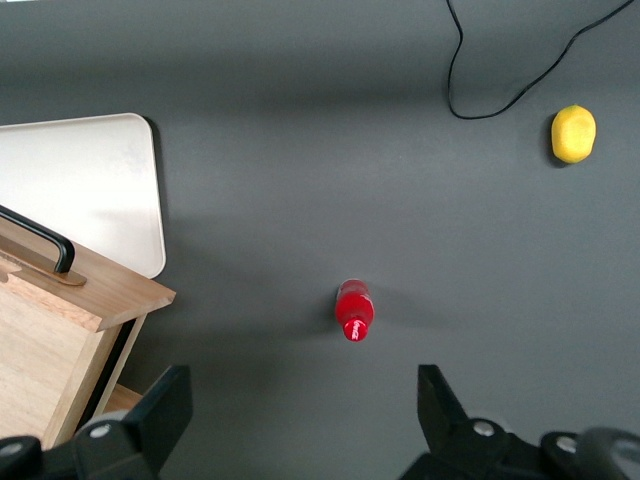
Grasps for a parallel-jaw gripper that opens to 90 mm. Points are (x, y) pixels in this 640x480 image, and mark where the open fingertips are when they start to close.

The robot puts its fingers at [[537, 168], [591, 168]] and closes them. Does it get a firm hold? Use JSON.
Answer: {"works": false, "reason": "slips"}

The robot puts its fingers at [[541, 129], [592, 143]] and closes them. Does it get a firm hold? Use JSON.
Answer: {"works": true}

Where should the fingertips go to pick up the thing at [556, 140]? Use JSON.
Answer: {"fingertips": [[537, 127], [597, 128]]}

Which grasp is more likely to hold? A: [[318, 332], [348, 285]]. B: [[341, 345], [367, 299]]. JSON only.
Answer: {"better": "B", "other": "misses"}

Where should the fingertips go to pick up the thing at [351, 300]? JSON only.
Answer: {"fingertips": [[336, 340], [382, 317]]}

